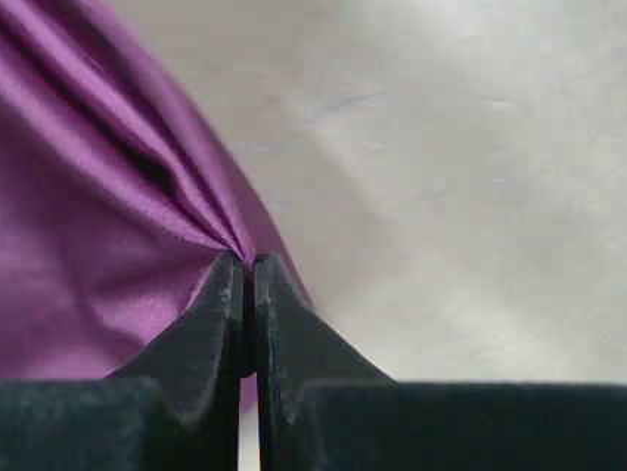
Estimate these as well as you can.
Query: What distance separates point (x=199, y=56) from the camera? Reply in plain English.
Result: From the viewpoint of this photo, point (x=199, y=56) is 26.1 cm away.
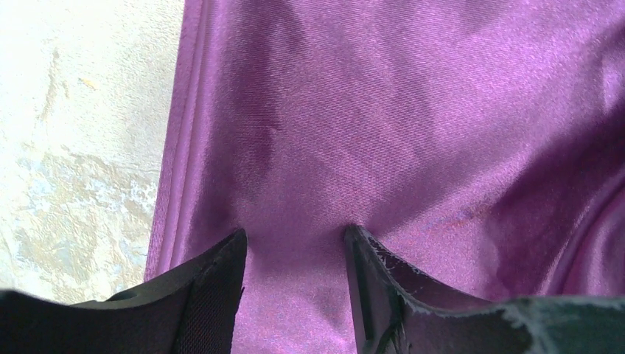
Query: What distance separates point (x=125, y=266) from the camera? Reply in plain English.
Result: From the viewpoint of this photo, point (x=125, y=266) is 16.5 cm away.
